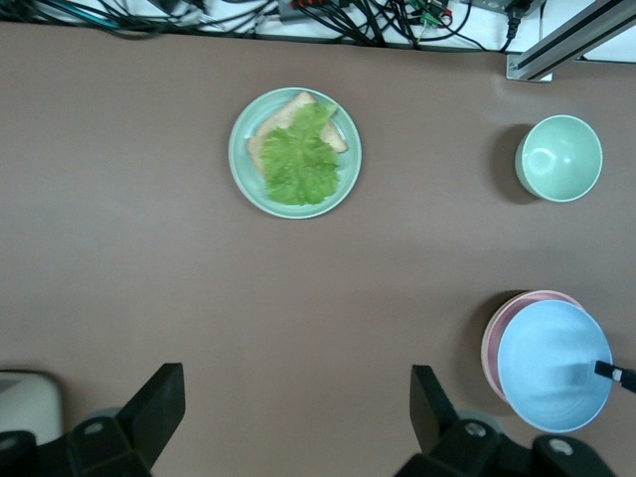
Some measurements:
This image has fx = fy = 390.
Operator: how wide the blue plate near 263,106 is? Give it in mm.
Robot: 199
Operator: Find the depth of the blue plate near 263,106. Give it in mm.
Robot: 579
